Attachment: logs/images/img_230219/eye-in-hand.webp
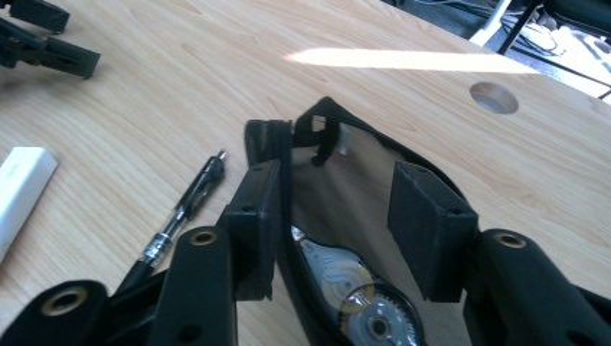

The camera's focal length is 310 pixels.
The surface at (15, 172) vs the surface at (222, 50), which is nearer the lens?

the surface at (15, 172)

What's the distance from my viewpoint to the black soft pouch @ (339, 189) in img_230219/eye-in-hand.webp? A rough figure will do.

9 inches

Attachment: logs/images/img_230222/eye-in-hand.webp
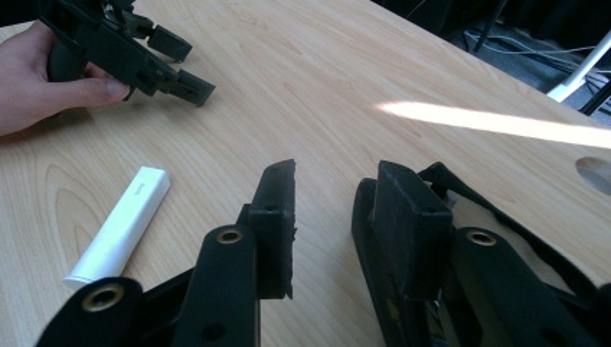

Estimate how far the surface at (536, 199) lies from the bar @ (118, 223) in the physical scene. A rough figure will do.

13 inches

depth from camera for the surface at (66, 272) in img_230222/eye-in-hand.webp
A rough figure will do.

8 inches

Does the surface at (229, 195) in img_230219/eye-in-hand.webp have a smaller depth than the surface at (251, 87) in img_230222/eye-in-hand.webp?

yes

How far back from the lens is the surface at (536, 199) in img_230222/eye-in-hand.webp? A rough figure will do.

11 inches

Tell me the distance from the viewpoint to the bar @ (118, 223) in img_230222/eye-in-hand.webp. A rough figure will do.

8 inches

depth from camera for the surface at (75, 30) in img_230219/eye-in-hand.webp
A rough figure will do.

13 inches

